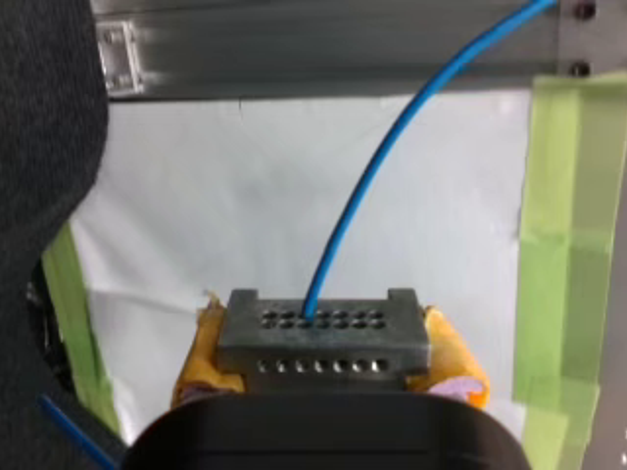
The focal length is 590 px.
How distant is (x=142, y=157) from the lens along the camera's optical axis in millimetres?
456

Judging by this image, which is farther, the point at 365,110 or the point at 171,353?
the point at 171,353

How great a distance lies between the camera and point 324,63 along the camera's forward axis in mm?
376

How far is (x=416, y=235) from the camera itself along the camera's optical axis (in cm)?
38.4

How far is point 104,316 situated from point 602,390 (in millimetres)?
409

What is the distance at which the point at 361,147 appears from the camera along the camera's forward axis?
0.379 metres

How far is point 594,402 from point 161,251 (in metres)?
0.337

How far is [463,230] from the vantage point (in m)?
0.370

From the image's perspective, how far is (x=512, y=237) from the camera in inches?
14.10

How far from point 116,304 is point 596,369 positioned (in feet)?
1.274

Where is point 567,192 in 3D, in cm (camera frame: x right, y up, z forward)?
(14.4, 2.4, 33.7)

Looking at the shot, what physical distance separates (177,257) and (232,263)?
53 millimetres

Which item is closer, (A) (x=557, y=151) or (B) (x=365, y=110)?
(A) (x=557, y=151)

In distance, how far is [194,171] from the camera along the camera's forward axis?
44.1cm

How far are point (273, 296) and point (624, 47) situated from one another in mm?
283

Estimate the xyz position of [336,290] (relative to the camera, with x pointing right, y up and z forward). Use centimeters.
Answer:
(1.6, -4.1, 42.6)

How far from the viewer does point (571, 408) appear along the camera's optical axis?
1.248 feet

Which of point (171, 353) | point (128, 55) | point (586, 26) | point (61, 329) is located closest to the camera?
point (586, 26)

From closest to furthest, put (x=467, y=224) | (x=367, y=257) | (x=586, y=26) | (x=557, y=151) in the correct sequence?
(x=586, y=26), (x=557, y=151), (x=467, y=224), (x=367, y=257)

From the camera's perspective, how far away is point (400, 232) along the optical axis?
15.27 inches

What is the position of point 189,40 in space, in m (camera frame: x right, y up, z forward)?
(-0.085, 0.133, 0.409)

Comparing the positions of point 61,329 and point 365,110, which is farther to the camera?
point 61,329

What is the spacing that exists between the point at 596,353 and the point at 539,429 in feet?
0.231
